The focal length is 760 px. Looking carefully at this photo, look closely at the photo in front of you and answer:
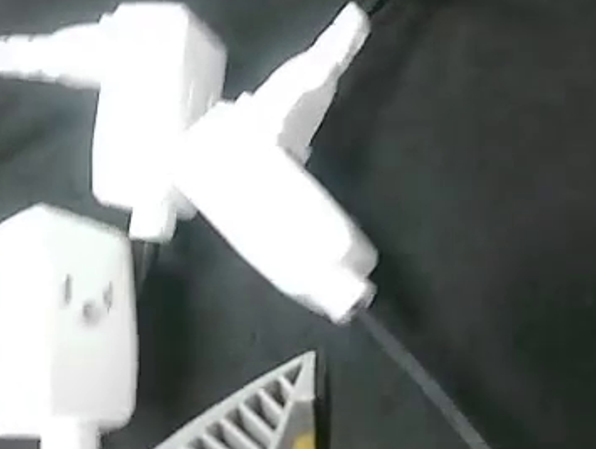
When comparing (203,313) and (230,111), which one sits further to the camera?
(203,313)

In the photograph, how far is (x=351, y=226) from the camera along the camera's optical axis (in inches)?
6.77

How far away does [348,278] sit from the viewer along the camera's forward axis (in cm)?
16.9

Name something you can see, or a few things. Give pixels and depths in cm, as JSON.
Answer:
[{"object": "white plug", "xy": [281, 197], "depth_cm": 17.2}]

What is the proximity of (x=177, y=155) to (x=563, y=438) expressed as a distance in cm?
10.8

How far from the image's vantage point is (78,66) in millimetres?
205

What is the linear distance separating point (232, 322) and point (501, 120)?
0.275ft

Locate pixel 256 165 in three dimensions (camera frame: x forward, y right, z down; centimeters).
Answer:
(17.5, -0.9, -1.3)

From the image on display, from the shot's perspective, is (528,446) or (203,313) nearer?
(528,446)

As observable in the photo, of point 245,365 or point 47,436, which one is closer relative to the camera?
point 47,436

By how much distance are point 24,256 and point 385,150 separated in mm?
88

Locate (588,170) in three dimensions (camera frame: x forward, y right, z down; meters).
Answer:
(0.173, 0.067, -0.012)

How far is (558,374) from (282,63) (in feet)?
0.354

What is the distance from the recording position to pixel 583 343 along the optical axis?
164mm

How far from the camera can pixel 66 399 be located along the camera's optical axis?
0.170m

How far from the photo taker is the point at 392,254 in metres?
0.184

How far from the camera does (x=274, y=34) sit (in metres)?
0.212

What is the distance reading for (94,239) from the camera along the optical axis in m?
0.188
